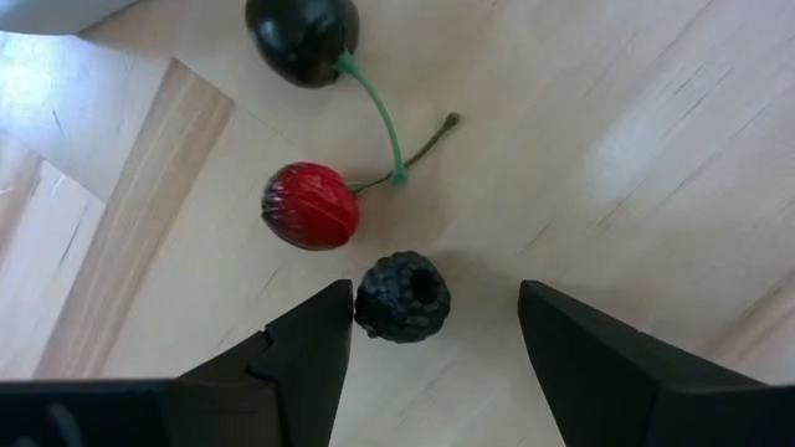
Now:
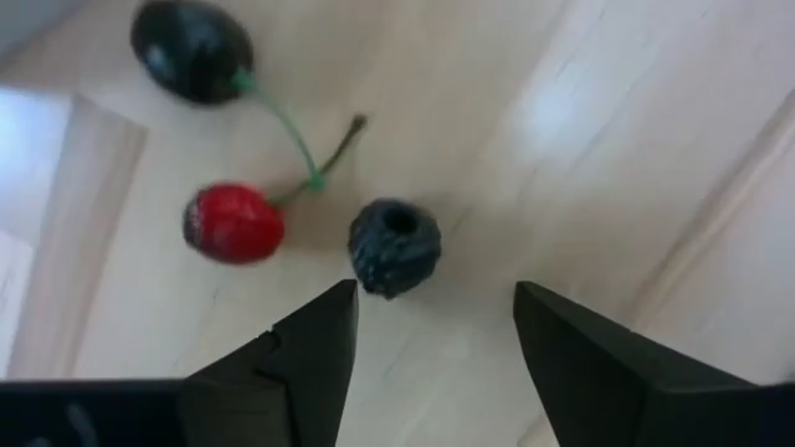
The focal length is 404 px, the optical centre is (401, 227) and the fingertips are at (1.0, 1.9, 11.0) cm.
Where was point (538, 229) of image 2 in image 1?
[619, 254]
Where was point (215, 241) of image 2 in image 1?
[292, 219]
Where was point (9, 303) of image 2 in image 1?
[69, 261]
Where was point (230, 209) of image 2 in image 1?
[312, 188]
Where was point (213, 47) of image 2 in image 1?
[325, 26]
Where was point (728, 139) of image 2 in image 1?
out of view
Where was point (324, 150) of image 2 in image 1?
[413, 143]
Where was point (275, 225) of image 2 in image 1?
[352, 211]
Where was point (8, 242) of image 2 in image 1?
[83, 194]
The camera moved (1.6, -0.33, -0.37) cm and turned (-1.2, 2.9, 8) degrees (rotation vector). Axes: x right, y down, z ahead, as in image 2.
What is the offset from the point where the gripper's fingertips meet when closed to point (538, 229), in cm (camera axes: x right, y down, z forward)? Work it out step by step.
Same point in image 1: (619, 254)
Lens distortion: small
With the camera's turn undone = (619, 254) rotated by (1.2, -2.9, -8) degrees = (594, 217)
Shift in x = 594 - 538 = 56 px
Pixels from centre = 594 - 401 = 193 px
Depth = (focal length × move right - pixels from centre × move ahead) / shift = (404 × 1.6 - 193 × (-0.37)) / 56 = (646.4 - (-71.41)) / 56 = 717.81 / 56 = 12.8 cm
Right of the camera = (x - centre x) × depth / focal length = (538 - 401) × 12.8 / 404 = 4.3 cm
Down from the camera = (y - centre y) × depth / focal length = (229 - 227) × 12.8 / 404 = 0.1 cm
Offset = (right, down, depth) - fingertips = (4.3, 0.1, 12.8) - (1.0, 1.9, 11.0) = (3.3, -1.8, 1.8) cm
Would closing now pinch that exact spot? no
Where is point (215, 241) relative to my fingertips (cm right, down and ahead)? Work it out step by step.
Same point in image 1: (292, 219)
Lens distortion: small
With the camera's turn undone = (292, 219) rotated by (1.2, -2.9, -8) degrees = (269, 227)
Shift in x = 269 - 215 = 54 px
Pixels from centre = 269 - 401 = -132 px
Depth = (focal length × move right - pixels from centre × move ahead) / shift = (404 × 1.6 - (-132) × (-0.37)) / 54 = (646.4 - 48.84) / 54 = 597.56 / 54 = 11.1 cm
Right of the camera = (x - centre x) × depth / focal length = (215 - 401) × 11.1 / 404 = -5.1 cm
Down from the camera = (y - centre y) × depth / focal length = (241 - 227) × 11.1 / 404 = 0.4 cm
Offset = (right, down, depth) - fingertips = (-5.1, 0.4, 11.1) - (1.0, 1.9, 11.0) = (-6.1, -1.5, 0.1) cm
Would closing now pinch that exact spot? no
